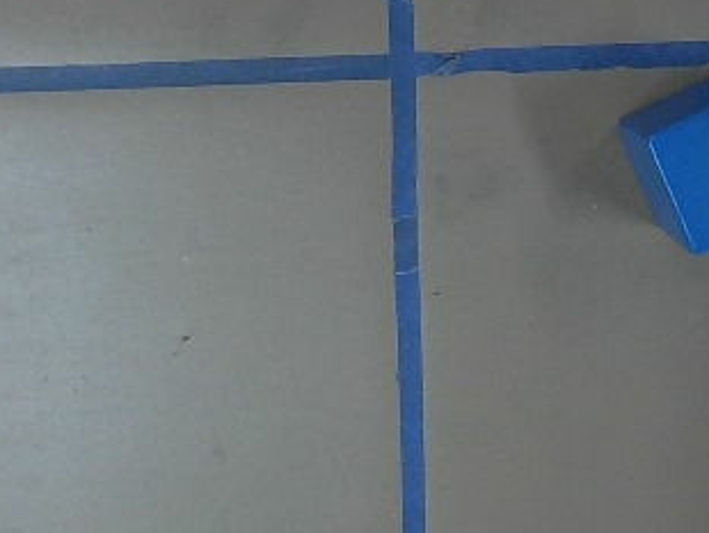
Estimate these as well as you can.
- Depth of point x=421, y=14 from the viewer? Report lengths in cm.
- Estimated at 41.2 cm.
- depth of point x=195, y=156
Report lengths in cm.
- About 42.7 cm.
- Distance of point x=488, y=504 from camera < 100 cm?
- Yes.
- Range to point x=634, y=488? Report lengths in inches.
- The depth is 18.1 in.
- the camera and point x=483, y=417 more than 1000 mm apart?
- No.
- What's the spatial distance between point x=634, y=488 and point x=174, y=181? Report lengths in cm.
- Roughly 23.5 cm in a straight line.
